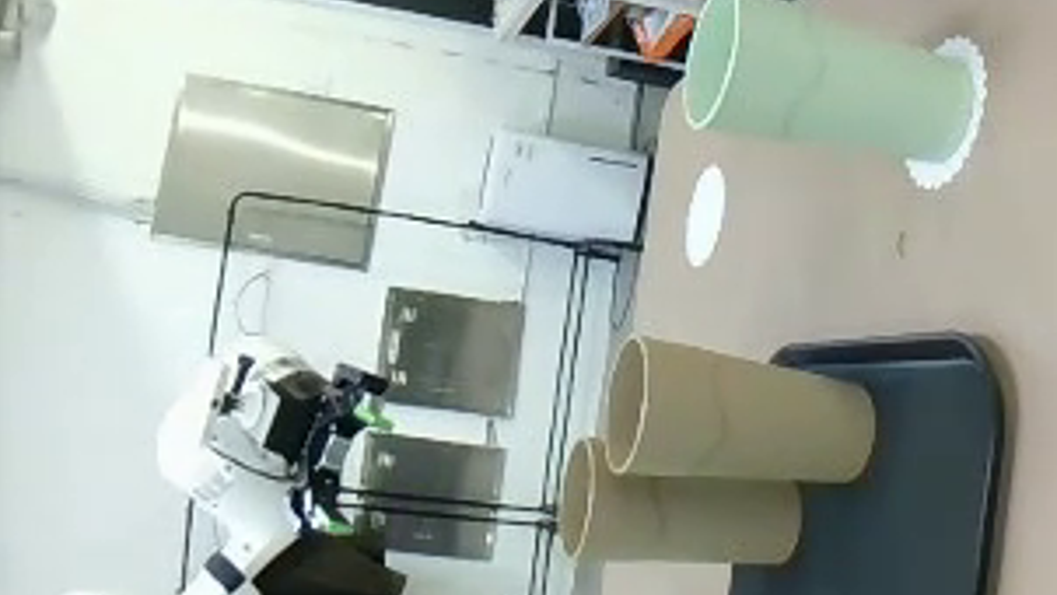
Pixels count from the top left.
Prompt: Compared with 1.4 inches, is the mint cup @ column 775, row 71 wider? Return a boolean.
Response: True

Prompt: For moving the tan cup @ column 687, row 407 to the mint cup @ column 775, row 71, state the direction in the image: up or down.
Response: Up

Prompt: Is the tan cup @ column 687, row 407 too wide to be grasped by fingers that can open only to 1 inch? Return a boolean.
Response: True

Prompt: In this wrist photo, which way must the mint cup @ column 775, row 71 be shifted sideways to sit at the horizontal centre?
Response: Left

